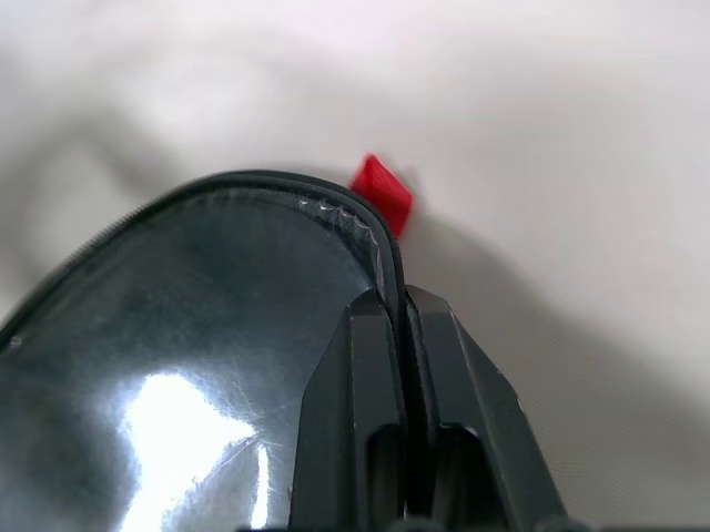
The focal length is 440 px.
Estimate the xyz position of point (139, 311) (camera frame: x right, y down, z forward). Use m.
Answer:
(-0.064, 0.014, 0.134)

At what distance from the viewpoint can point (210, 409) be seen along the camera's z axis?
113 millimetres

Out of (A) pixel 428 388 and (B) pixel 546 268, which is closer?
(A) pixel 428 388

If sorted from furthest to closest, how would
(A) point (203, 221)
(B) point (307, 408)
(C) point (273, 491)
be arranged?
(A) point (203, 221) > (C) point (273, 491) > (B) point (307, 408)

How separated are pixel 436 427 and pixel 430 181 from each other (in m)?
0.11

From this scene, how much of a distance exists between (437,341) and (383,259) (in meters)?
0.03

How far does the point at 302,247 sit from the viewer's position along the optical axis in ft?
0.38

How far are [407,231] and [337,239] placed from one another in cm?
4.1

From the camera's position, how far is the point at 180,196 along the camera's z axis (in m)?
0.14

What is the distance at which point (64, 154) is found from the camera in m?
0.23

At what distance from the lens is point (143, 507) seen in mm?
112

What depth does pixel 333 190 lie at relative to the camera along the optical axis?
0.385 feet

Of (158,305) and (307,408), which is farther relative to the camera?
(158,305)

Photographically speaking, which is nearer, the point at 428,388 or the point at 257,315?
the point at 428,388

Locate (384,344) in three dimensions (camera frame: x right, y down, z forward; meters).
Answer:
(0.006, 0.013, 0.071)

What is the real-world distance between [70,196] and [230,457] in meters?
0.18

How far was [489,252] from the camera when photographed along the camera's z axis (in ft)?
0.45

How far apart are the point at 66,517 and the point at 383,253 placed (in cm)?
11.4

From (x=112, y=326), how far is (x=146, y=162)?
10.4 cm

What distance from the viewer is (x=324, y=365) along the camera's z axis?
7.0 centimetres

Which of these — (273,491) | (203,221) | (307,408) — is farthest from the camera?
(203,221)

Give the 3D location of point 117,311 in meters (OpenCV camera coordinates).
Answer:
(-0.073, 0.015, 0.138)

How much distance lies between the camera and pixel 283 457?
100 millimetres
